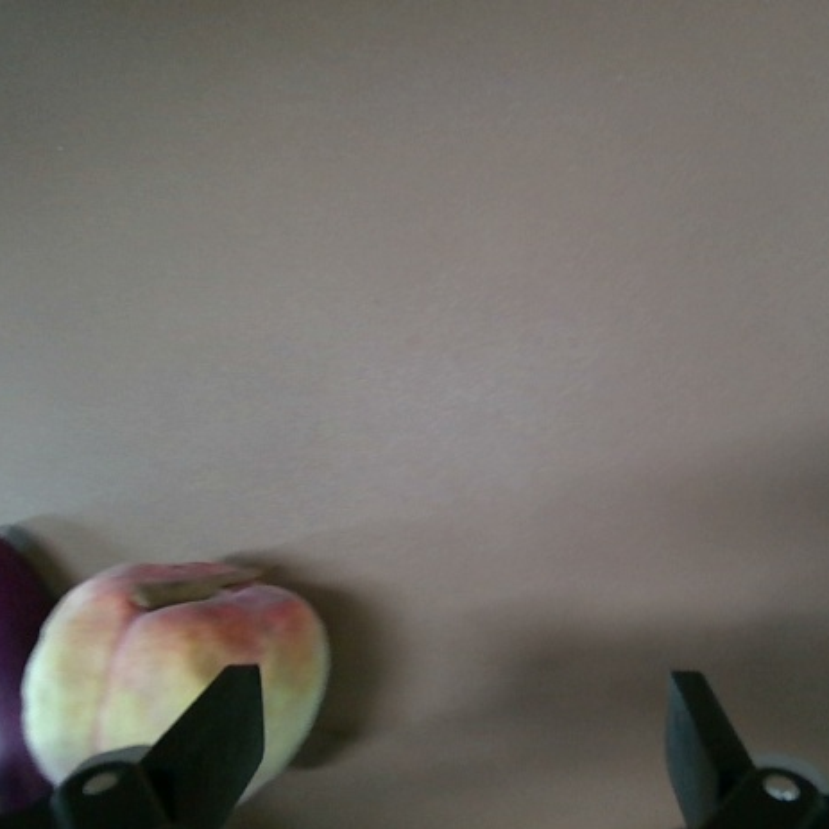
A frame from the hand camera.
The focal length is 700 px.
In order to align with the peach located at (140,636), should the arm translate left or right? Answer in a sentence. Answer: I'd say left.
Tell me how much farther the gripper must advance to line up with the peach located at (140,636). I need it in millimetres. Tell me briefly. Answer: 18mm in the pointing direction.
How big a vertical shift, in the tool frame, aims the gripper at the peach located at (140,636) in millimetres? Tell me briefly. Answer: 4mm up.
